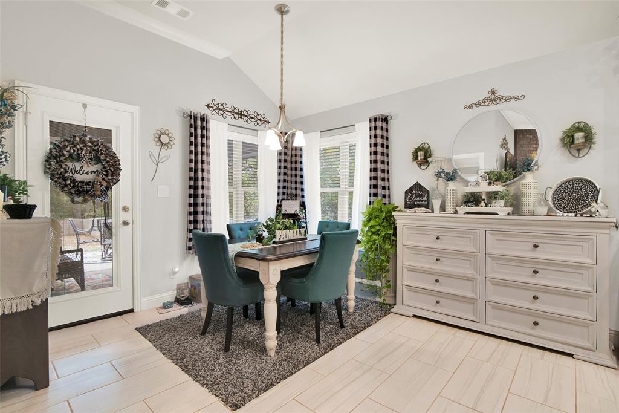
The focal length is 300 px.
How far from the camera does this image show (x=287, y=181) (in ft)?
15.1

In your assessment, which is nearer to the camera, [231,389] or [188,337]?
[231,389]

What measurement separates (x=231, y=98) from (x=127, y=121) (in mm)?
1370

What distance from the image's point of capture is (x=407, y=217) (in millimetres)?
3164

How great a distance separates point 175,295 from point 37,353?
1.65 meters

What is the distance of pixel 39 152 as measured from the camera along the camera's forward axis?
2604 mm

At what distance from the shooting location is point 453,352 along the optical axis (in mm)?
2383

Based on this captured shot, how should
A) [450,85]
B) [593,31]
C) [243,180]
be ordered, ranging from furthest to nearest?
[243,180] → [450,85] → [593,31]

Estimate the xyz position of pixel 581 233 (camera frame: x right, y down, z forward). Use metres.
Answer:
(2.07, 0.21, 2.26)

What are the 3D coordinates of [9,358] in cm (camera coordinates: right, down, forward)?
(-179, 91, 177)

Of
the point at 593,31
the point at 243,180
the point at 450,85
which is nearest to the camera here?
the point at 593,31

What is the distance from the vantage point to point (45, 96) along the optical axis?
8.61ft

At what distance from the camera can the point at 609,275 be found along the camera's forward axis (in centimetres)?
227

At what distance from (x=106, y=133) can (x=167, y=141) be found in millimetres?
582

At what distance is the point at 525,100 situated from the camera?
279cm

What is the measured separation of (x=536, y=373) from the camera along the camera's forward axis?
2100mm

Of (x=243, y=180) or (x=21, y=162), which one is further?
(x=243, y=180)

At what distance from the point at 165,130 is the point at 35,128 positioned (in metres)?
1.10

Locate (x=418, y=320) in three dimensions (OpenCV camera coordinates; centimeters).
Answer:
(111, 116, 304)

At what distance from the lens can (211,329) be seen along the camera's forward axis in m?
2.73

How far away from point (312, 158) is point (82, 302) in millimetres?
3233

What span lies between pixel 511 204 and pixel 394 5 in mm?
2130

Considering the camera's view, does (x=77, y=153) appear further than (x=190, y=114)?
No
